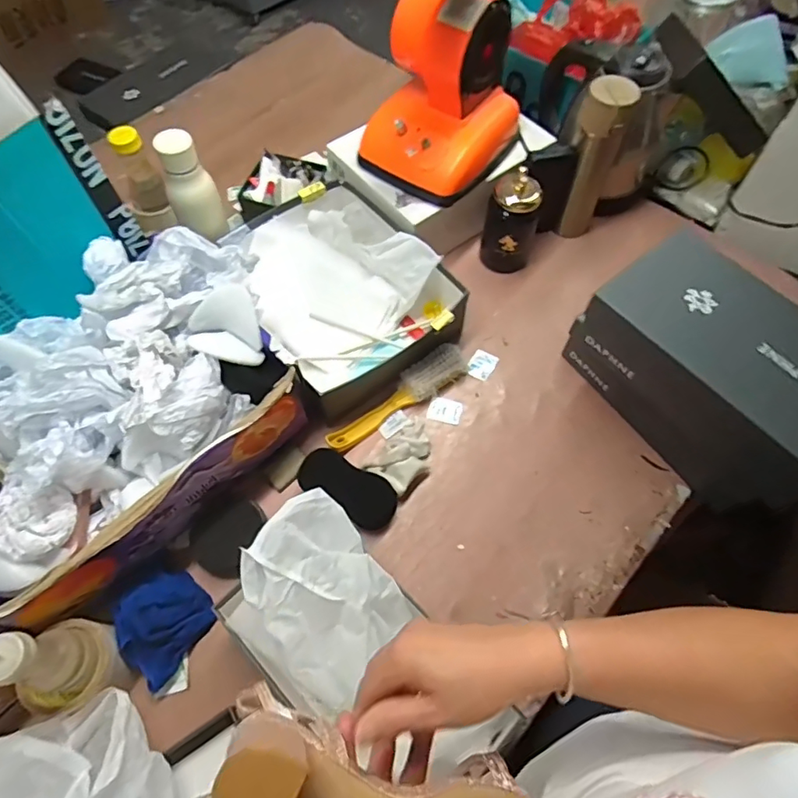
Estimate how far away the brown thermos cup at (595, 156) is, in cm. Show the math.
Edges: (620, 76), (557, 234)
Physical size parallel to the image plane ≈ 25.3 cm
Size in the image = √((620 − 557)² + (234 − 76)²) = 170 px
Focal length ≈ 530 px
Depth = focal length × physical size / size in the image = 530 × 25.3 / 170 = 78.9 cm
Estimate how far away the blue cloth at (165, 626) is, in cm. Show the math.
Edges: (124, 662), (206, 591)
Physical size parallel to the image plane ≈ 12.2 cm
Size in the image = √((206 − 124)² + (662 − 591)²) = 108 px
Depth = focal length × physical size / size in the image = 530 × 12.2 / 108 = 59.9 cm
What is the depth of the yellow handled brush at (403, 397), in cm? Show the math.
Edges: (330, 447), (462, 354)
Physical size parallel to the image plane ≈ 22.4 cm
Size in the image = √((462 − 330)² + (447 − 354)²) = 161 px
Depth = focal length × physical size / size in the image = 530 × 22.4 / 161 = 73.7 cm
